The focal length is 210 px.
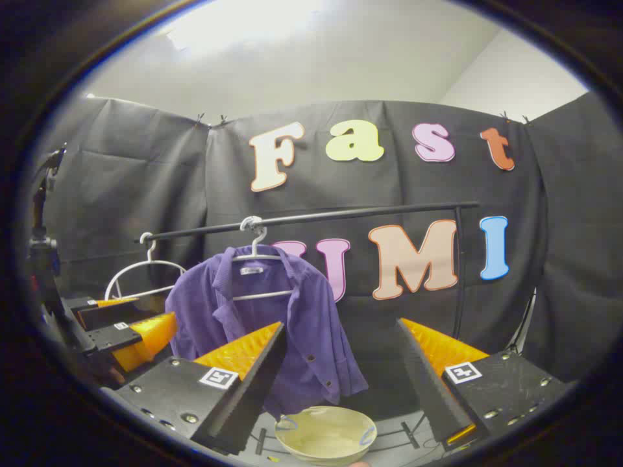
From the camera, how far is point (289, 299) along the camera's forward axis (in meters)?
0.47

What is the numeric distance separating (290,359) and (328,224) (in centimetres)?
54.6

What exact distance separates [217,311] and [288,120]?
0.99 meters

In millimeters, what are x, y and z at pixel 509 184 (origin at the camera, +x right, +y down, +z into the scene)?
(898, -274, 597)

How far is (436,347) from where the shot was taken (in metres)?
0.09

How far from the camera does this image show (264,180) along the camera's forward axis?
2.853 feet

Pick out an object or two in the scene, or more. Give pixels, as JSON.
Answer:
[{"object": "pale round hamper", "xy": [326, 433]}]

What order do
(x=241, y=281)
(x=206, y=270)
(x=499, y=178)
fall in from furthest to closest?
(x=499, y=178), (x=241, y=281), (x=206, y=270)

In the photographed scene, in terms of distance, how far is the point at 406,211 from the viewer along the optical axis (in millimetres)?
420

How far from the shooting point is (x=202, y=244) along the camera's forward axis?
0.83 metres

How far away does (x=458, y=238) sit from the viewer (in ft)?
1.26

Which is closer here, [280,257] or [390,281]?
[280,257]

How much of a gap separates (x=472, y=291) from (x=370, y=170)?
712 millimetres

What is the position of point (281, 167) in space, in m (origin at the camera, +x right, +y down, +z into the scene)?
(-0.138, -0.325, 0.860)

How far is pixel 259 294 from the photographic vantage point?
45.3 cm

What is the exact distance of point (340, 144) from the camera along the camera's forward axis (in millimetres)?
814

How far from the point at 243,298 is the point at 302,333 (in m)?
0.18

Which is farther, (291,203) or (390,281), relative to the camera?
(291,203)
